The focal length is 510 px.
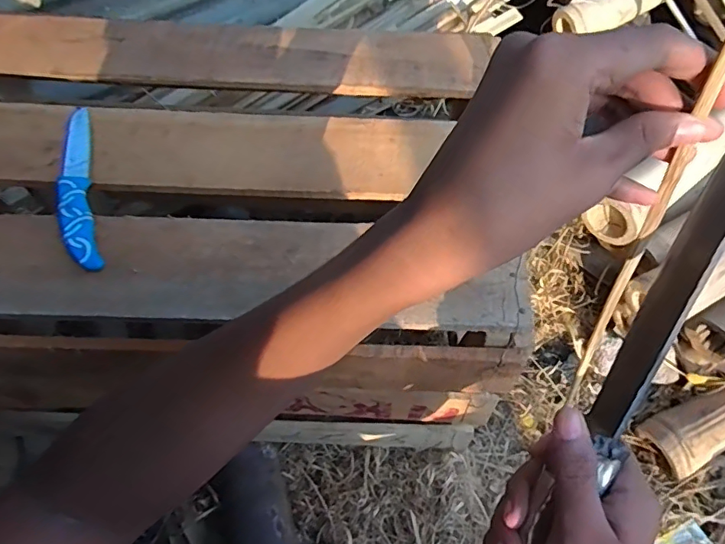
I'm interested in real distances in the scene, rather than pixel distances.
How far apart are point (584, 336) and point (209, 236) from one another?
57.4 centimetres

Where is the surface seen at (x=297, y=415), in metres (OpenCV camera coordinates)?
(-0.066, 0.153, 0.554)

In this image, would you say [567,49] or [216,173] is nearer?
[567,49]

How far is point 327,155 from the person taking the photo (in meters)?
0.443

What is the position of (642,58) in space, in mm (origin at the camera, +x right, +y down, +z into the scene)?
(101, -77, 170)

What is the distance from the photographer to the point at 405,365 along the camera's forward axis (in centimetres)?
37.9

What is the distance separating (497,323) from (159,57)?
1.338 feet

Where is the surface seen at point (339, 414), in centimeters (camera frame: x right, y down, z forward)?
(-2.1, 14.9, 54.0)

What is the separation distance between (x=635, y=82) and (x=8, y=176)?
0.476m

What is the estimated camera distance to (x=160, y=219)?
1.356 feet

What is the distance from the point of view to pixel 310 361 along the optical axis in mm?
237

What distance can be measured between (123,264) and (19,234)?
9.3 centimetres

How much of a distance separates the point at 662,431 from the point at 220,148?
2.031ft

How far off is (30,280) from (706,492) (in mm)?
774

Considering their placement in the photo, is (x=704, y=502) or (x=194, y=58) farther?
(x=704, y=502)

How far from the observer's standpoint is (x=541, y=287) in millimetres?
744

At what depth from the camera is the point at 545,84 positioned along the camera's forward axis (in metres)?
0.170

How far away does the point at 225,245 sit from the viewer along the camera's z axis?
0.399 m

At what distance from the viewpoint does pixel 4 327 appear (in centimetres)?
39.5

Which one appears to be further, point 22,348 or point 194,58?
point 194,58

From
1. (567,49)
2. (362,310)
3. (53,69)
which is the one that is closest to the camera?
(567,49)

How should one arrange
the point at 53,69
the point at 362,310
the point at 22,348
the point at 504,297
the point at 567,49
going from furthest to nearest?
the point at 53,69 → the point at 22,348 → the point at 504,297 → the point at 362,310 → the point at 567,49

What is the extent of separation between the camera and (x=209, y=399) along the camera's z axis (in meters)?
0.250
